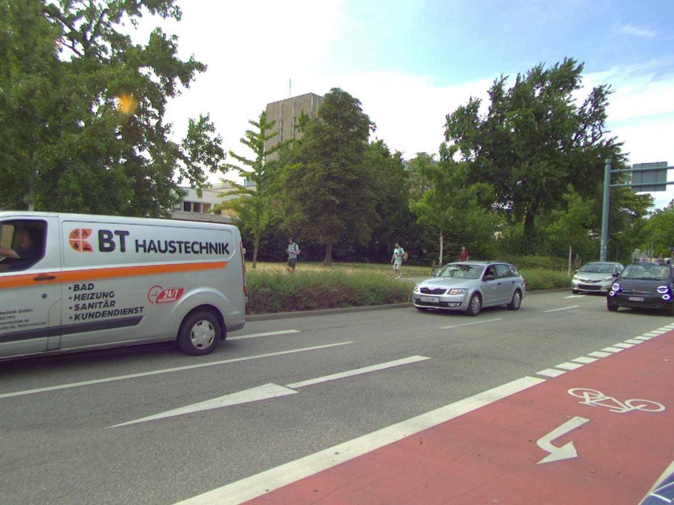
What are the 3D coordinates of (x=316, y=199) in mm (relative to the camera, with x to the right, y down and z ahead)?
(-1285, -3141, 29237)

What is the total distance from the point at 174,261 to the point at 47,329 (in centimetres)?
184

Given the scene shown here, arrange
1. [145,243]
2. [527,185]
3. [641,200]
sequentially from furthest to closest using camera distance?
[641,200] → [527,185] → [145,243]

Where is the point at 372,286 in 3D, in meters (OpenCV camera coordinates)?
(1.01, 0.99, 14.46)

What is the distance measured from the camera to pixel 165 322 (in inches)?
255

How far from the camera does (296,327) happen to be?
9.79 metres

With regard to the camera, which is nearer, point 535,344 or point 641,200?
point 535,344

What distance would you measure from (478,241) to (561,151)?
1111 cm

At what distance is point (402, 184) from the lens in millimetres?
40679

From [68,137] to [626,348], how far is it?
10.7 m

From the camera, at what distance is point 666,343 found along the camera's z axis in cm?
953

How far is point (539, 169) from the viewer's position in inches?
1672

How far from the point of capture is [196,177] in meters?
21.2

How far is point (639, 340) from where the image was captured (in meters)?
9.85

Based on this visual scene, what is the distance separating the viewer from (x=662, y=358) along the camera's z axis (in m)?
8.03

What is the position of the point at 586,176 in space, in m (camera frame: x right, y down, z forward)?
(21.25, -6.29, 44.13)

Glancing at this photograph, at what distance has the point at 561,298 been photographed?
753 inches

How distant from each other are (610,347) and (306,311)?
6.26 meters

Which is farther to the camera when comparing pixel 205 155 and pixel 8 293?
pixel 205 155

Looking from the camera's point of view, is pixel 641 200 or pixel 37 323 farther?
pixel 641 200

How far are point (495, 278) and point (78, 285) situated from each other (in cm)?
1154

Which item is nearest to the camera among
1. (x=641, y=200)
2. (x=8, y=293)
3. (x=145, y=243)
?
(x=8, y=293)

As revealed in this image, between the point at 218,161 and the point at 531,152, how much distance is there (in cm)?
3183
